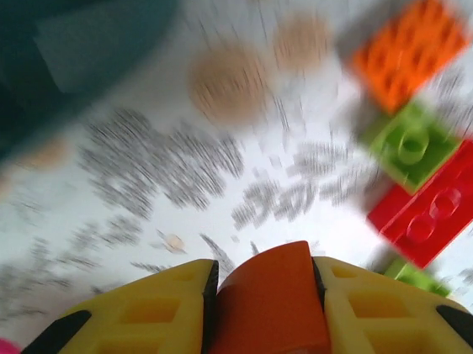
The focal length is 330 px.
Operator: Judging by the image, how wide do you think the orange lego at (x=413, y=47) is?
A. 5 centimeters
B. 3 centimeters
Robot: B
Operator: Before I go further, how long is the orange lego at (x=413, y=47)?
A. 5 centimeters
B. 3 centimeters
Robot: A
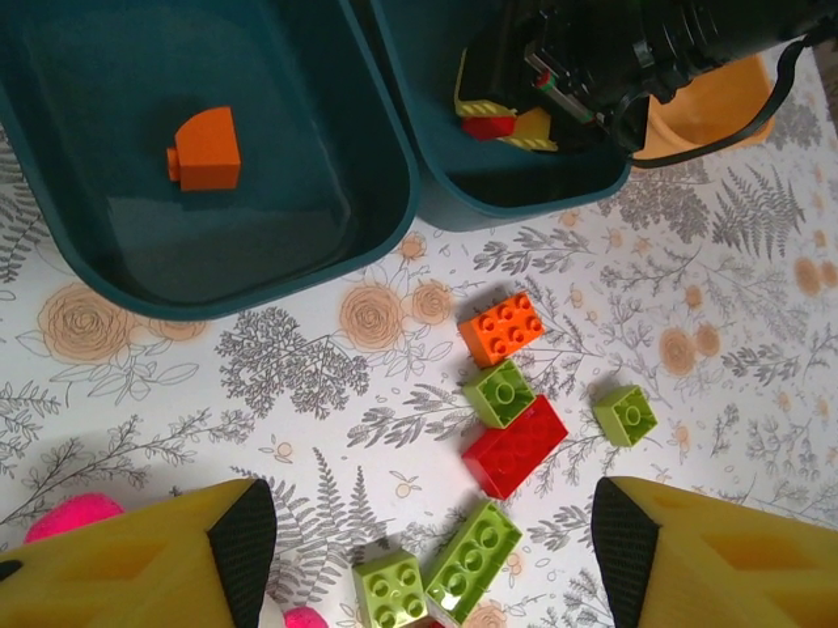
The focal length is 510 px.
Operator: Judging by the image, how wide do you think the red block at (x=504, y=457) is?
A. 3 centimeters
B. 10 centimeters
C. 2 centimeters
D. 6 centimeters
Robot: A
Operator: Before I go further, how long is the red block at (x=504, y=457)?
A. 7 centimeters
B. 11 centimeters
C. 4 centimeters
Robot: A
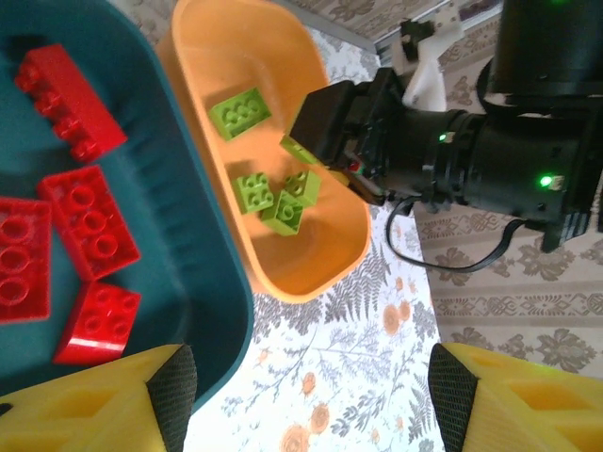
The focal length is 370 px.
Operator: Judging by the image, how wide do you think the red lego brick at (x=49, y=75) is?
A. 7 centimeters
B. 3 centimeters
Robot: B
